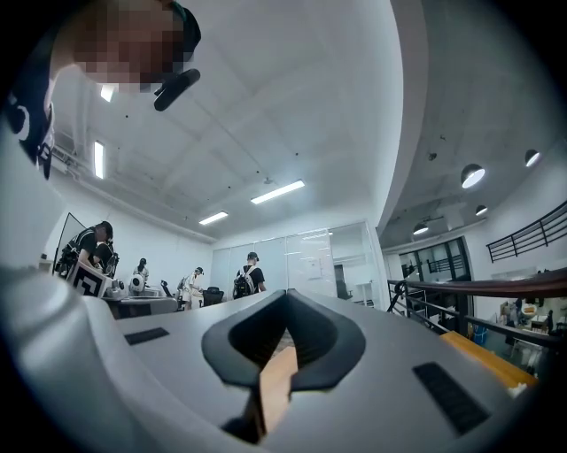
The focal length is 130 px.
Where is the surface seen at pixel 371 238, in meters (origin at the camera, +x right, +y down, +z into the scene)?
(1.905, 0.295, 2.653)

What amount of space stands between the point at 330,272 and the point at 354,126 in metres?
3.071

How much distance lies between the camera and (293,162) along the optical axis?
10.219 feet

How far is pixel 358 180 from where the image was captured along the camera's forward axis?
319.7 cm

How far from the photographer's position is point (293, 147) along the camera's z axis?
2.739 m

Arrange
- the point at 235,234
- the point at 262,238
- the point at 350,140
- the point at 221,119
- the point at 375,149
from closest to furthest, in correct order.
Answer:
the point at 375,149, the point at 221,119, the point at 350,140, the point at 262,238, the point at 235,234

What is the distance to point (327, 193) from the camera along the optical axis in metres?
3.589

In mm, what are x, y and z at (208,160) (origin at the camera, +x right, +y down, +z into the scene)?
(-1922, -1624, 2910)

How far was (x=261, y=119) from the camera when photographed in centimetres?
216.3

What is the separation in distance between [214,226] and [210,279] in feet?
7.423

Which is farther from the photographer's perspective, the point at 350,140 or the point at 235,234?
the point at 235,234

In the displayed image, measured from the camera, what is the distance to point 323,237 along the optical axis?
3.275 m

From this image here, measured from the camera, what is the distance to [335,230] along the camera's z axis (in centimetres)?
323.5

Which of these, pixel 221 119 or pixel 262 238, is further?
pixel 262 238

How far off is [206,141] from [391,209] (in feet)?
12.804

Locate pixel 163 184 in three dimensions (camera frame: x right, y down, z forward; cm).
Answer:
(-398.4, -133.4, 339.5)

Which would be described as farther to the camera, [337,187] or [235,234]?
[235,234]

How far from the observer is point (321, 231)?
3353 millimetres

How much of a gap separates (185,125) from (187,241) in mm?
4265

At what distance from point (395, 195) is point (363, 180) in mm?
1731

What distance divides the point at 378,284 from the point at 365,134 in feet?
9.117

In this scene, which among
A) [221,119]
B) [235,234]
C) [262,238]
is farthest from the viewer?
[235,234]

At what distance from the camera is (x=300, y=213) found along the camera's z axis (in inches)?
151.26
